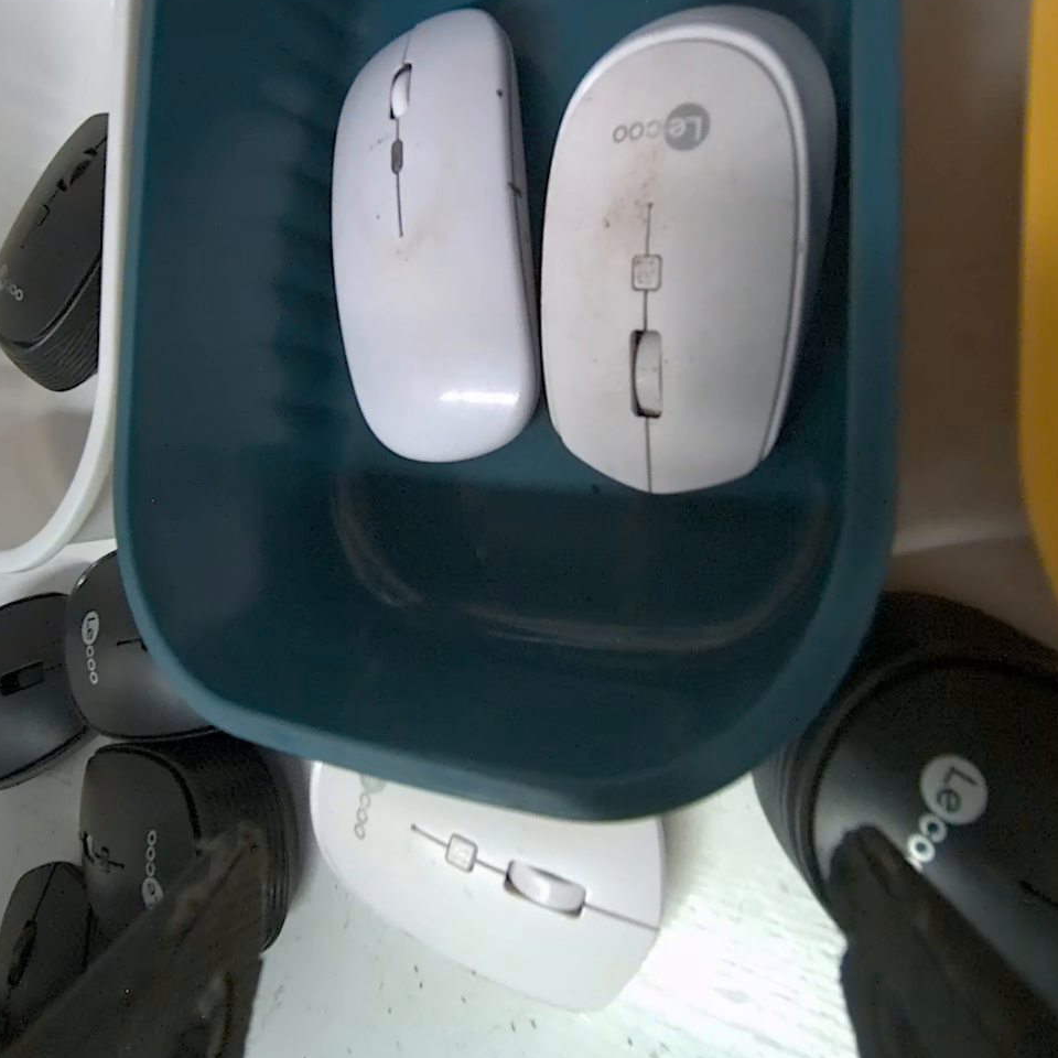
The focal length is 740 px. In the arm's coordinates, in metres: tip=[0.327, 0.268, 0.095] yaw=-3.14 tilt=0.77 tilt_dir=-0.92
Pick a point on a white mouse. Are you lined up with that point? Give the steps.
White mouse: at (429, 206)
Going straight down, the gripper lands at: (604, 831)
Error right in the picture ≈ -0.064 m
Error up in the picture ≈ 0.114 m
Picture right, in the arm's axes = (cos(yaw), sin(yaw)) = (cos(-3.14), sin(-3.14)) = (-1.000, -0.002)
Picture up, in the arm's axes = (-sin(yaw), cos(yaw)) = (0.002, -1.000)
Move = error right × picture right + error up × picture up = -0.064 × (-1.000, -0.002) + 0.114 × (0.002, -1.000) = (0.064, -0.114) m
New position = tip + move = (0.327, 0.268) + (0.064, -0.114) = (0.391, 0.154) m
Distance to move = √(0.064² + (-0.114)²) = 0.131 m
Lined up (within 0.02 m)? 0.131 ≥ 0.02, so no
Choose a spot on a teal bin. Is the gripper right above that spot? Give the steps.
Teal bin: at (495, 628)
Going straight down, the gripper lands at: (604, 831)
Error right in the picture ≈ -0.059 m
Error up in the picture ≈ 0.018 m
Picture right, in the arm's axes = (cos(yaw), sin(yaw)) = (cos(-3.14), sin(-3.14)) = (-1.000, -0.002)
Picture up, in the arm's axes = (-sin(yaw), cos(yaw)) = (0.002, -1.000)
Move = error right × picture right + error up × picture up = -0.059 × (-1.000, -0.002) + 0.018 × (0.002, -1.000) = (0.059, -0.018) m
New position = tip + move = (0.327, 0.268) + (0.059, -0.018) = (0.386, 0.250) m
Distance to move = √(0.059² + (-0.018)²) = 0.062 m
Lined up (within 0.02 m)? 0.062 ≥ 0.02, so no
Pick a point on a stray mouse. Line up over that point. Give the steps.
Stray mouse: at (693, 164)
Going straight down, the gripper lands at: (604, 831)
Error right in the picture ≈ 0.004 m
Error up in the picture ≈ 0.106 m
Picture right, in the arm's axes = (cos(yaw), sin(yaw)) = (cos(-3.14), sin(-3.14)) = (-1.000, -0.002)
Picture up, in the arm's axes = (-sin(yaw), cos(yaw)) = (0.002, -1.000)
Move = error right × picture right + error up × picture up = 0.004 × (-1.000, -0.002) + 0.106 × (0.002, -1.000) = (-0.004, -0.106) m
New position = tip + move = (0.327, 0.268) + (-0.004, -0.106) = (0.323, 0.162) m
Distance to move = √((-0.004)² + (-0.106)²) = 0.106 m
Lined up to begin with (within 0.02 m)? 0.106 ≥ 0.02, so no
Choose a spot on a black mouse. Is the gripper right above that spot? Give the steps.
Black mouse: at (2, 724)
Going straight down, the gripper lands at: (604, 831)
Error right in the picture ≈ -0.255 m
Error up in the picture ≈ -0.024 m (measured in the arm's xy plane; from this camera angle, the point appears above the landing spot)
Picture right, in the arm's axes = (cos(yaw), sin(yaw)) = (cos(-3.14), sin(-3.14)) = (-1.000, -0.002)
Picture up, in the arm's axes = (-sin(yaw), cos(yaw)) = (0.002, -1.000)
Move = error right × picture right + error up × picture up = -0.255 × (-1.000, -0.002) + (-0.024) × (0.002, -1.000) = (0.255, 0.025) m
New position = tip + move = (0.327, 0.268) + (0.255, 0.025) = (0.582, 0.293) m
Distance to move = √(0.255² + 0.025²) = 0.256 m
Lined up (within 0.02 m)? 0.256 ≥ 0.02, so no
